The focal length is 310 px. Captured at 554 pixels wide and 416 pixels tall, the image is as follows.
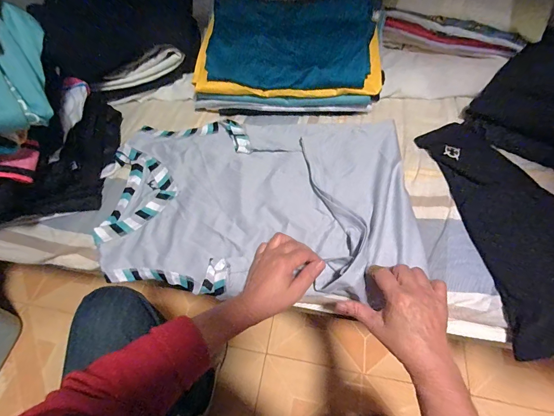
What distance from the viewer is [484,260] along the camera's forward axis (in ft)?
1.483

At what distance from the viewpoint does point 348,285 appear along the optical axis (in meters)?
0.408

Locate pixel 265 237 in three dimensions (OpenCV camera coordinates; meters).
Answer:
(-0.019, 0.047, 0.484)

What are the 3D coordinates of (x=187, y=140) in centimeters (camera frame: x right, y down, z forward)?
(-17.4, -12.9, 59.7)

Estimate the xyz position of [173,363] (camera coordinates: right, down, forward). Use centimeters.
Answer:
(-11.5, 17.1, 33.1)

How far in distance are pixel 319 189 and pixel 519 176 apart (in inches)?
12.55

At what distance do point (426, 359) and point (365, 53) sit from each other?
1.675 feet

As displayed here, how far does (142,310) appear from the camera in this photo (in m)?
0.445

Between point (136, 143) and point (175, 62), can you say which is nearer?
point (136, 143)

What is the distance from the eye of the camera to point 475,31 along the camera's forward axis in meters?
0.621

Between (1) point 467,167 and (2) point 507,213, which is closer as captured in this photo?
(2) point 507,213

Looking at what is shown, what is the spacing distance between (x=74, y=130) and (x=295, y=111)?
40.2 centimetres

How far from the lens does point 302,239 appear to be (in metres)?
0.479

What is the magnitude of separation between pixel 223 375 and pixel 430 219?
0.616m

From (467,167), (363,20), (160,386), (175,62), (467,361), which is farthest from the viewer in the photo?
(467,361)

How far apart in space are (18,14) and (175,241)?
386mm

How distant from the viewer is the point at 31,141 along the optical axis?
42.3cm

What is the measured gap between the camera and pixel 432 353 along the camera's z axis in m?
0.335

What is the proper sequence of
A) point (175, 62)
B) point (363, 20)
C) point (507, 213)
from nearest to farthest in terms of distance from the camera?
point (507, 213) < point (363, 20) < point (175, 62)

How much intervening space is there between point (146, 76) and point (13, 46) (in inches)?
10.51

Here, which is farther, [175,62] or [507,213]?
[175,62]

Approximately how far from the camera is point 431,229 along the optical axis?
0.473 metres

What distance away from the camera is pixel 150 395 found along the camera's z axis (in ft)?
0.991
